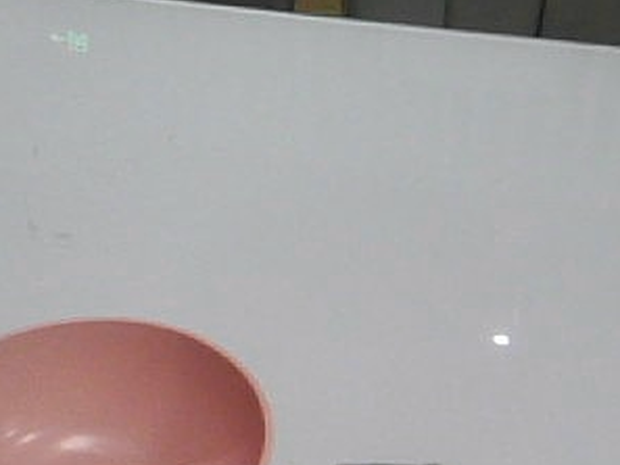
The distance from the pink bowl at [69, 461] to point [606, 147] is 44 cm.
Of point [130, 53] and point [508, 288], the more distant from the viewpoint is point [130, 53].
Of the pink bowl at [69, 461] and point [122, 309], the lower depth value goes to the pink bowl at [69, 461].
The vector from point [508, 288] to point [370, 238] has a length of 8 cm.
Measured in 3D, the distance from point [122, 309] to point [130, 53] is 34 cm.
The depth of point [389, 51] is 83 cm.
